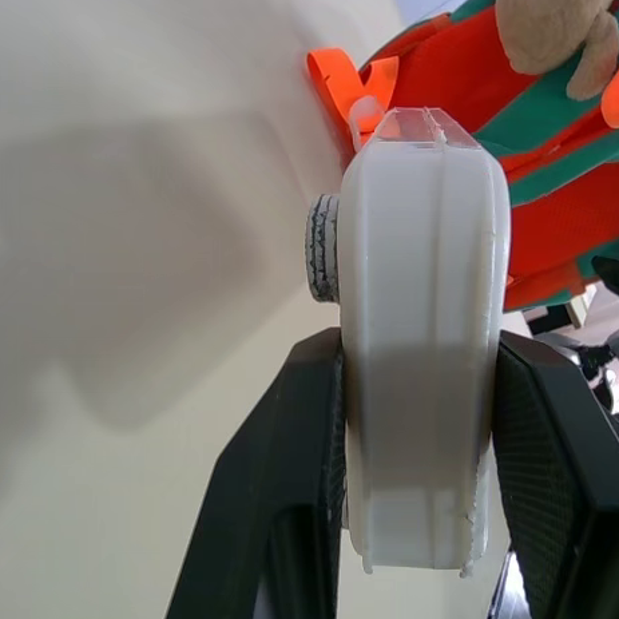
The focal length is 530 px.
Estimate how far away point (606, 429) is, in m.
0.07
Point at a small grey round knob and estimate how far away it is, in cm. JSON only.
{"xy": [322, 262], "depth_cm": 9.8}
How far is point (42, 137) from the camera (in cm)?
15.2
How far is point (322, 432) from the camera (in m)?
0.07
